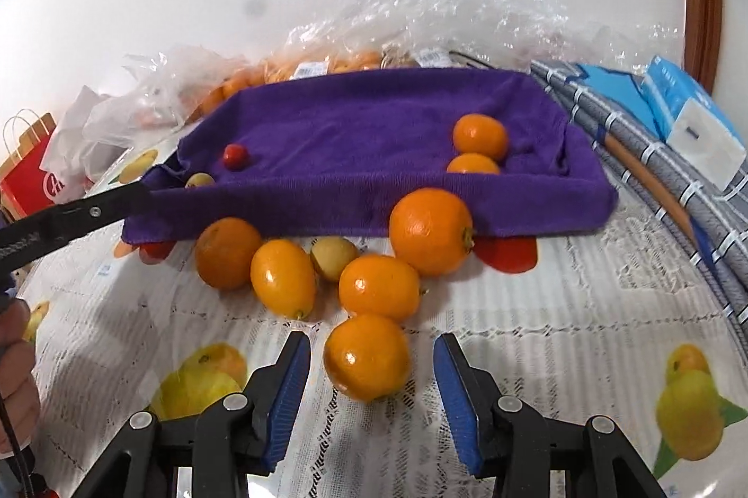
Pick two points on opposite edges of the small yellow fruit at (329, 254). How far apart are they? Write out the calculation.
Real size ≈ 2.2 cm
Endpoints: (316, 271), (344, 237)
Size in pixels = √((344 − 316)² + (271 − 237)²) = 44 px
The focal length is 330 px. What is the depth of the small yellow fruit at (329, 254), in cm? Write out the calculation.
Distance from the camera = focal length × real size / size in pixels = 330 × 2.2 / 44 = 16.5 cm
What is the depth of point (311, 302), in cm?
15.0
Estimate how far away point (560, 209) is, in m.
0.156
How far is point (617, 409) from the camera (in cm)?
10.0
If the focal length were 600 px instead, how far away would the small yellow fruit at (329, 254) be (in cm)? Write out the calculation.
Distance from the camera = focal length × real size / size in pixels = 600 × 2.2 / 44 = 30.0 cm
